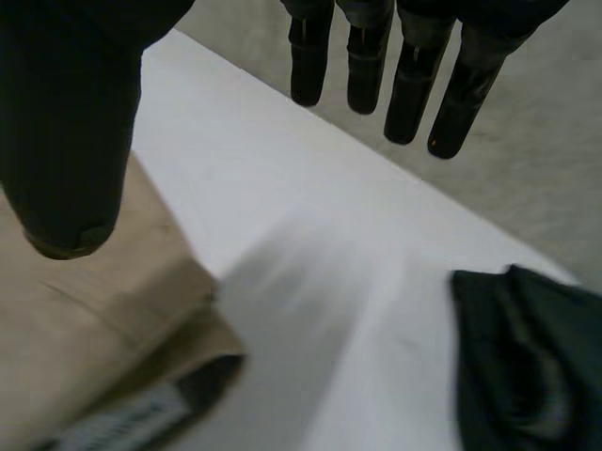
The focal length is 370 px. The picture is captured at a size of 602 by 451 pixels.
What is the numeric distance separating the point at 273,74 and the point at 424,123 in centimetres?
27.0

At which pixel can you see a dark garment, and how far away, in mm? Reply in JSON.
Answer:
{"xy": [527, 361], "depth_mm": 239}

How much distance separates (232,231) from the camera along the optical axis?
0.954 feet

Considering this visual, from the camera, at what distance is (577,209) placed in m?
0.543

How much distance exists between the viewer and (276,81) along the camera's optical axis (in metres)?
0.645

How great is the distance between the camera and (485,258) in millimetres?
472

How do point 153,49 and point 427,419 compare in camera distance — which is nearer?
point 427,419

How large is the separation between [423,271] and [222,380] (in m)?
0.253

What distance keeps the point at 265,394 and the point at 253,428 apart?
0.020 metres

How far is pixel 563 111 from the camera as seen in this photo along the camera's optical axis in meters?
0.503

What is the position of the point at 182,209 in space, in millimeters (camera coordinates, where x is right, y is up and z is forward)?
(-88, 10, 285)

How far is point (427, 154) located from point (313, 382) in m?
0.474

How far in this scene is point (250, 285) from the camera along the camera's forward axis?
0.255m

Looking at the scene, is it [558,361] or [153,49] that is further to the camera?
[153,49]

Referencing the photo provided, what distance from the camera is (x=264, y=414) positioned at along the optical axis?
189mm

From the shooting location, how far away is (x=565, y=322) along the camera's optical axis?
0.842 ft

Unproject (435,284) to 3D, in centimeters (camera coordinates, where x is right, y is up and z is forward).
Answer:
(13.4, -6.1, 36.2)

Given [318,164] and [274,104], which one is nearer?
[318,164]
